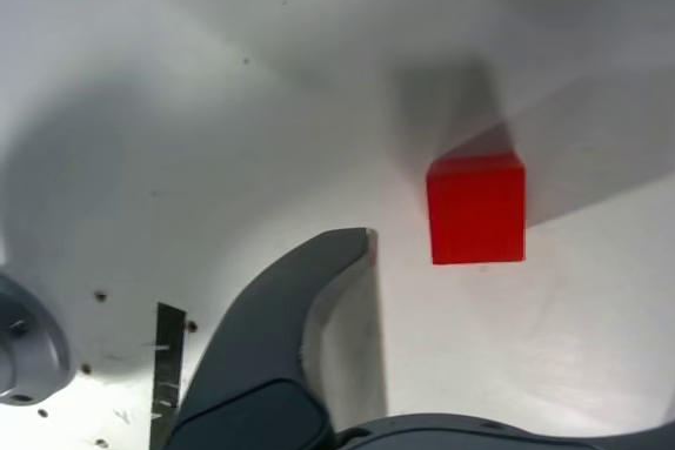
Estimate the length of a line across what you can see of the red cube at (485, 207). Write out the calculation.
True span ≈ 3.8 cm
Edges: (429, 210), (523, 206)
Span in the image = √((523 − 429)² + (210 − 206)²) = 94 px
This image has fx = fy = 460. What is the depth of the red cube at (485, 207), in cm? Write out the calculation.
Depth = focal length × true span ÷ span in the image = 460 × 3.8 ÷ 94 = 18.6 cm
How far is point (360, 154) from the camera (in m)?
0.23
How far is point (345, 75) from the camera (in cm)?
21.9
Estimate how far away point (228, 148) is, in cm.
24.3
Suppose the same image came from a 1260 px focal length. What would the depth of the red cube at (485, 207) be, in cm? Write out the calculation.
Depth = focal length × true span ÷ span in the image = 1260 × 3.8 ÷ 94 = 50.9 cm
